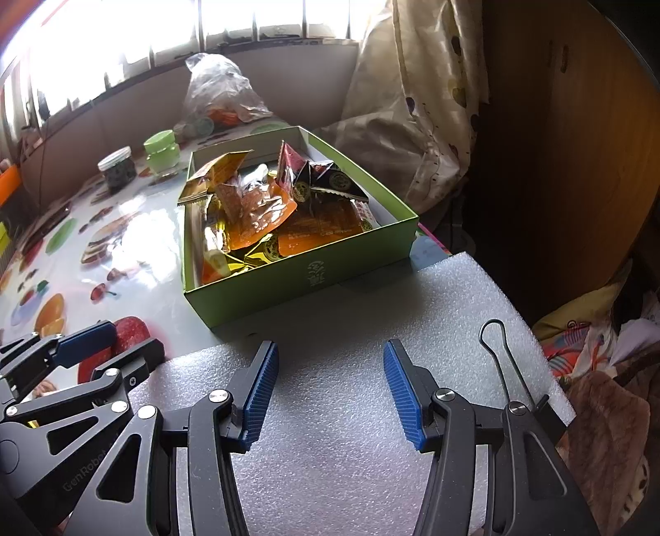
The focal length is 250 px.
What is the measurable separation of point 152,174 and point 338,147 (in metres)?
0.44

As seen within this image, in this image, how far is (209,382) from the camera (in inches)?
4.52

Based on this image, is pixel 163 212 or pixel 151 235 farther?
pixel 163 212

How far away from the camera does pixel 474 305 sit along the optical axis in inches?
5.43

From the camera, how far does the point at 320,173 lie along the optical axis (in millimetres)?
157

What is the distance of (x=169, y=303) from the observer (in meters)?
0.15

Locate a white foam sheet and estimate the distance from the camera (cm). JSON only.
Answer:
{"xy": [351, 371], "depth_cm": 12.3}

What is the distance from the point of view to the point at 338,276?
0.519ft

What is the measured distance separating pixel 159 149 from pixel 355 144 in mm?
445

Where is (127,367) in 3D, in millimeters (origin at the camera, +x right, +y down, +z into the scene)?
(-104, 45, 95)

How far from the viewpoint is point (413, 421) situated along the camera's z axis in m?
0.07

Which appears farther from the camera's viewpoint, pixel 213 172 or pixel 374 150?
pixel 374 150

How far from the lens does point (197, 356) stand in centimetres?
12.4

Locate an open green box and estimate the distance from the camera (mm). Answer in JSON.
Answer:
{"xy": [297, 280], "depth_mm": 145}

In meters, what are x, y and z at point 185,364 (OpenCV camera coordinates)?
(-0.080, 0.047, 0.120)

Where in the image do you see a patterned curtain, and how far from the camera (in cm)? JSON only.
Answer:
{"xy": [421, 103], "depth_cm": 44.0}

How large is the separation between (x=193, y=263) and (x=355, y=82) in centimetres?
69.1

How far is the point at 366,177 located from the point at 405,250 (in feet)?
0.23

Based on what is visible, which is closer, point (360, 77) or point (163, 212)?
point (163, 212)

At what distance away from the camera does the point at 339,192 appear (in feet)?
0.51

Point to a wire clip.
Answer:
[503,359]
